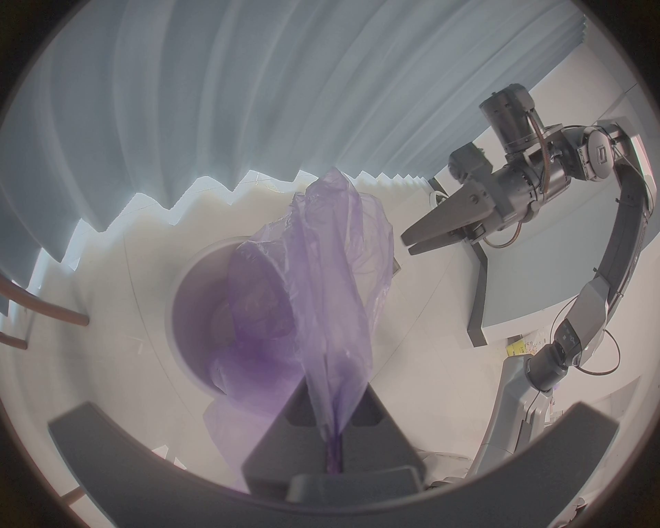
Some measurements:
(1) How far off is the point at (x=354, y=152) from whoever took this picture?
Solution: approx. 72.6 cm
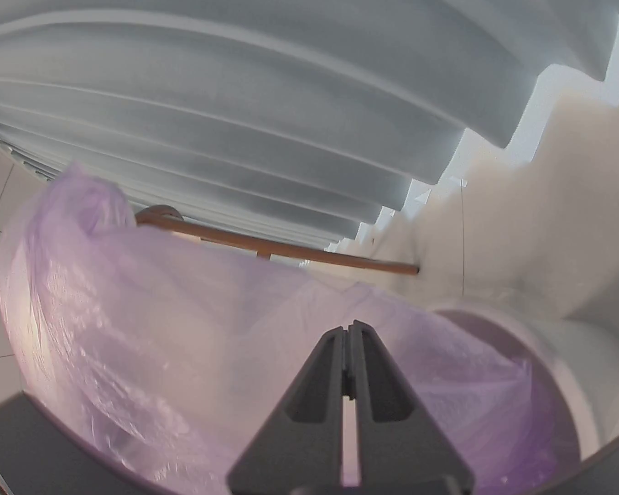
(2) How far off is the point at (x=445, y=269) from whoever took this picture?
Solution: approx. 46.6 cm
